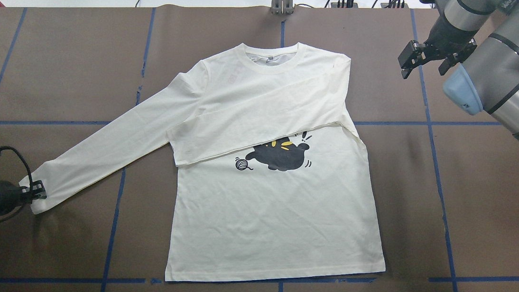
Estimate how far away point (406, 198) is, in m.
0.827
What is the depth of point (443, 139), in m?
0.888
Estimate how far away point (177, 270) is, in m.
0.757
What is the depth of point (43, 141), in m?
0.868
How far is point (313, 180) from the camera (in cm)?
84.0
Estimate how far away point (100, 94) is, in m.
0.929
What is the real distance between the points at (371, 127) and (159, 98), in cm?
58.8
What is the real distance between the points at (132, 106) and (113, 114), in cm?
5.6
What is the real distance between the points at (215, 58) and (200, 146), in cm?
28.5
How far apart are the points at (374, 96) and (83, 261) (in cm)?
84.1
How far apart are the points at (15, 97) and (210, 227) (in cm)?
66.6
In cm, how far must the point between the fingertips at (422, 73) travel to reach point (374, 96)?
17.9
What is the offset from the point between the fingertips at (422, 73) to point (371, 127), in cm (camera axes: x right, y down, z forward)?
-8.6, 11.0, 13.0
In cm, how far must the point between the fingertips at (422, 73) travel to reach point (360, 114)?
19.5
